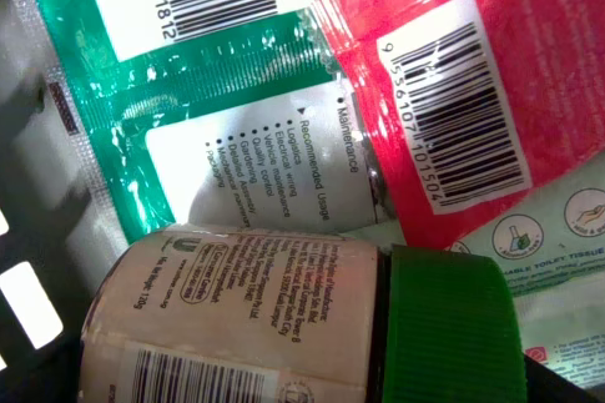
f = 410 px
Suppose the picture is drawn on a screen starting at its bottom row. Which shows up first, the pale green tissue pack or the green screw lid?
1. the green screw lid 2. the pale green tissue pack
1
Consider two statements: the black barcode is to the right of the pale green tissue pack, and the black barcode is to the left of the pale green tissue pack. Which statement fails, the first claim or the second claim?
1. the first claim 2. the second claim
1
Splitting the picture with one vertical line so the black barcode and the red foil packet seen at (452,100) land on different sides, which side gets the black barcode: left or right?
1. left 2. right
1
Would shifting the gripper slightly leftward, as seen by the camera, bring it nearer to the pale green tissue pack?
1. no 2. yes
1
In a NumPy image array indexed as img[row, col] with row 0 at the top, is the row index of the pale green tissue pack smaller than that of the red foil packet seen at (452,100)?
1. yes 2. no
2
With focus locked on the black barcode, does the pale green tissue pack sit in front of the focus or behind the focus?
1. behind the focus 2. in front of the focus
1
